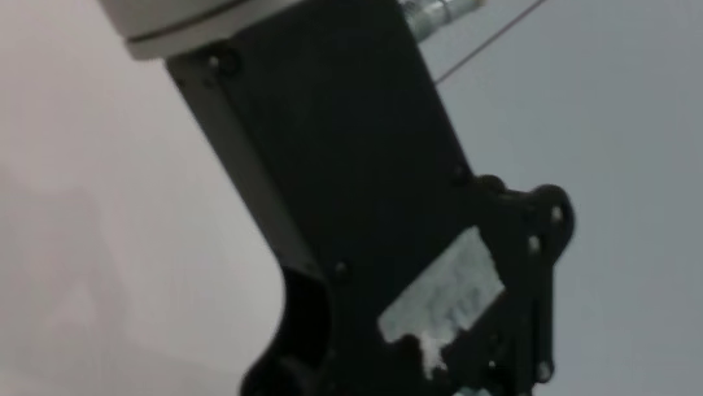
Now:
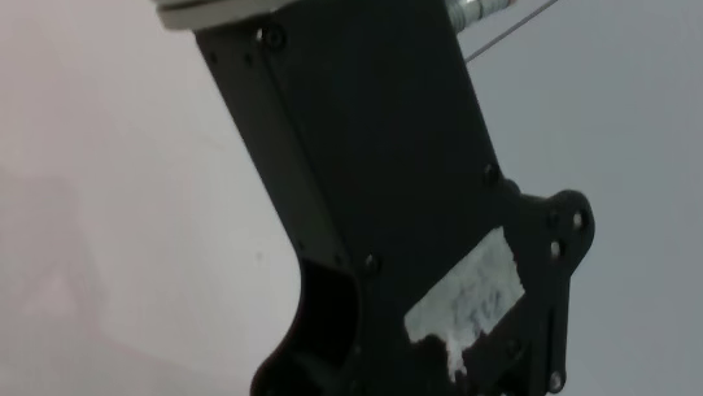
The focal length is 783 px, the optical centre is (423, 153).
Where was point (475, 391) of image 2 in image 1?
[457, 384]
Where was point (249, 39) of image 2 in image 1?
[205, 66]
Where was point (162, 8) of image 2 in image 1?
[129, 40]
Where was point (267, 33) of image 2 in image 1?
[222, 59]
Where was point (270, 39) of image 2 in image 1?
[225, 65]
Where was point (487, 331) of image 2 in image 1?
[465, 327]
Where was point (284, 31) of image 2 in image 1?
[239, 56]
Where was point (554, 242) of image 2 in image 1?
[533, 236]
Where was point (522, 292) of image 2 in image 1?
[501, 288]
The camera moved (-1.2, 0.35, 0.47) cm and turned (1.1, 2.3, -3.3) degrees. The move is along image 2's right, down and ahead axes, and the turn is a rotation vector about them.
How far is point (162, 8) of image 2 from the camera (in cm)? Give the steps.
Same point in image 1: (129, 40)
Lens distortion: small
Without the rotation = (129, 40) rotated by (-1.1, -2.3, 3.3) degrees = (100, 36)
Disparity in x = 100 - 162 = -62 px
Pixels from centre = 100 - 423 = -323 px
Depth = (focal length · move right - pixels from centre · move ahead) / disparity = (783 · (-1.2) - (-323) · 0.47) / (-62) = (-939.6 - (-151.81)) / (-62) = -787.79 / (-62) = 12.7 cm
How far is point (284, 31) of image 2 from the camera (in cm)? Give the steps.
Same point in image 1: (239, 56)
Lens distortion: small
Without the rotation = (239, 56) rotated by (-1.1, -2.3, 3.3) degrees = (212, 59)
Disparity in x = 212 - 284 = -72 px
Pixels from centre = 212 - 423 = -211 px
Depth = (focal length · move right - pixels from centre · move ahead) / disparity = (783 · (-1.2) - (-211) · 0.47) / (-72) = (-939.6 - (-99.17)) / (-72) = -840.43 / (-72) = 11.7 cm
